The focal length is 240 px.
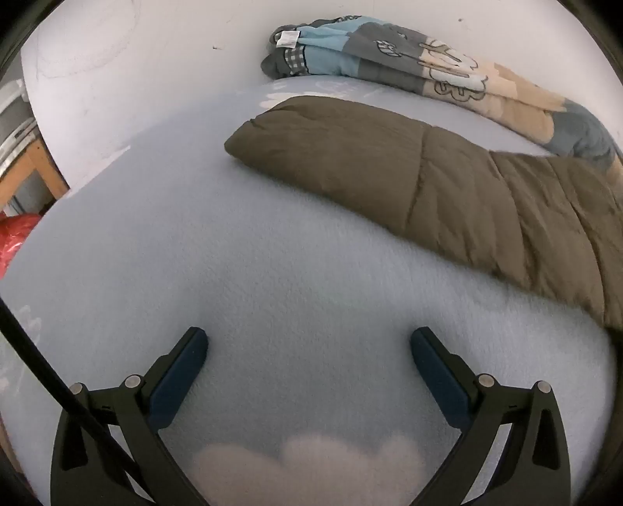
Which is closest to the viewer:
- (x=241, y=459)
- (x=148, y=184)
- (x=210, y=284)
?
(x=241, y=459)

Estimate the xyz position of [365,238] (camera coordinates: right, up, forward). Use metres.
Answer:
(0.038, 0.015, 0.162)

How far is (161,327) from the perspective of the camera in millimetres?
119

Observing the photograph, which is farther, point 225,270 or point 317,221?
point 317,221

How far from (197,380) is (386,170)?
0.172 meters

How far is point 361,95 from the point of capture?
0.356m

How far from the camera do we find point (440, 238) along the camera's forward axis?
0.127 meters

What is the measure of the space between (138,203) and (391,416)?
254 millimetres

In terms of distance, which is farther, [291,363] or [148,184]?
[148,184]

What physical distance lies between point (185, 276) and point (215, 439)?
9.9 cm

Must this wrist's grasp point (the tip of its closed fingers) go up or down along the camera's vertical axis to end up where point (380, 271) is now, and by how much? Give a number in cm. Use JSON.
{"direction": "up", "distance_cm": 2.8}

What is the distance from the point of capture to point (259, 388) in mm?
106

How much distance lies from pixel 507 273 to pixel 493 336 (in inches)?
1.73

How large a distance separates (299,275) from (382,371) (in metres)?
0.073

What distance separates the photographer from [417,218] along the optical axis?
0.133 m

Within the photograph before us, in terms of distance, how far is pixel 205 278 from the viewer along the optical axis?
14.0 cm

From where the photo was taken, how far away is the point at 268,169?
182 millimetres

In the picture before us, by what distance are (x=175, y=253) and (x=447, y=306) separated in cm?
18.5

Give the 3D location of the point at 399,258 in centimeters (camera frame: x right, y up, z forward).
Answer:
(6.0, 0.2, 15.3)

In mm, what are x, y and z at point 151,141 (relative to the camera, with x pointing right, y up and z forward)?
(-222, 167, 252)

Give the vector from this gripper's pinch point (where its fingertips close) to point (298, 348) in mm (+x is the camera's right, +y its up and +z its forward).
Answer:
(-6, -11, -11)

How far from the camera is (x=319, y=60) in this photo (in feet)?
1.253

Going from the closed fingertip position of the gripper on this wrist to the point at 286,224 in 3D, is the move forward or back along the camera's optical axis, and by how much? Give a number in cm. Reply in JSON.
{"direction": "forward", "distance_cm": 3.6}

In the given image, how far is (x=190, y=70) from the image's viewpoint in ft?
1.048

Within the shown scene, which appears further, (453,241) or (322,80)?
(322,80)

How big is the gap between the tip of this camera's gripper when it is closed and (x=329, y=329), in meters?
0.012

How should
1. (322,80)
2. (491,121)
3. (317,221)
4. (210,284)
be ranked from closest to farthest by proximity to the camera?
1. (210,284)
2. (317,221)
3. (491,121)
4. (322,80)
